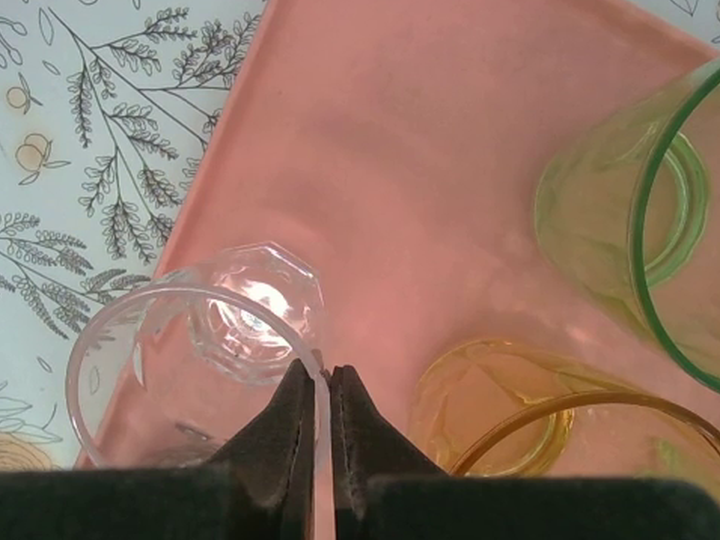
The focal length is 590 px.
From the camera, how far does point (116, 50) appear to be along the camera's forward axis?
202 millimetres

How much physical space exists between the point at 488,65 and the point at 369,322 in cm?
9.9

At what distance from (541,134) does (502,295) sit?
0.059m

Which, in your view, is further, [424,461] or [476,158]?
[476,158]

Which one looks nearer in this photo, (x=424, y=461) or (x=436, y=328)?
(x=424, y=461)

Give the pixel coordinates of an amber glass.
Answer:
(558, 421)

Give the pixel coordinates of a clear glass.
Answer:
(149, 376)

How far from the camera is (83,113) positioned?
0.204 m

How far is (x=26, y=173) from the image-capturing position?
0.205m

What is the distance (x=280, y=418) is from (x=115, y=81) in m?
0.154

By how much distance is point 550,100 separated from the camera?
213 mm

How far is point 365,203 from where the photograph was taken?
213mm

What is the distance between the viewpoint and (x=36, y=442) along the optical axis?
8.67 inches

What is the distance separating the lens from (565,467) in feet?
0.764

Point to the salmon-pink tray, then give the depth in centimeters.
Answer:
[422, 122], 21.0 centimeters

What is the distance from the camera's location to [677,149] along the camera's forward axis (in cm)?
21.6

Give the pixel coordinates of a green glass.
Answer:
(710, 212)

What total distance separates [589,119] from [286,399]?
0.525 feet

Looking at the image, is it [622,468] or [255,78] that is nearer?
[255,78]

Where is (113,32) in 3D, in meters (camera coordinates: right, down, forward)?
(-0.084, -0.081, 0.201)

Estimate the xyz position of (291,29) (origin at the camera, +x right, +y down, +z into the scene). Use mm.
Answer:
(-23, -81, 202)
